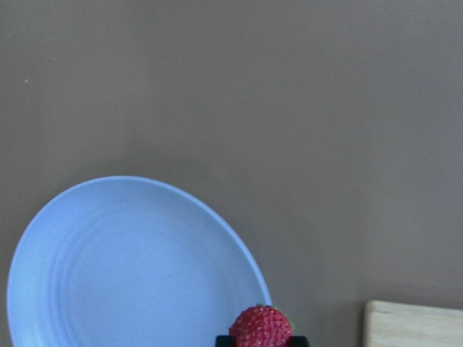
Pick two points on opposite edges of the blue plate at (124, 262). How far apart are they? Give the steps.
Physical size ≈ 19.6 cm
Opposite edges: (12, 261), (255, 261)
Apparent size = 255 - 12 = 243 px
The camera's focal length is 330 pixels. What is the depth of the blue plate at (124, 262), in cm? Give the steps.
Distance = focal length × physical size / apparent size = 330 × 19.6 / 243 = 26.6 cm
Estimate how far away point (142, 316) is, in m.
0.274
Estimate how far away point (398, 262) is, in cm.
22.8
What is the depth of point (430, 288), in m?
0.224
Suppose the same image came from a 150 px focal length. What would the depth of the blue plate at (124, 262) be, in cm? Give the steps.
Distance = focal length × physical size / apparent size = 150 × 19.6 / 243 = 12.1 cm
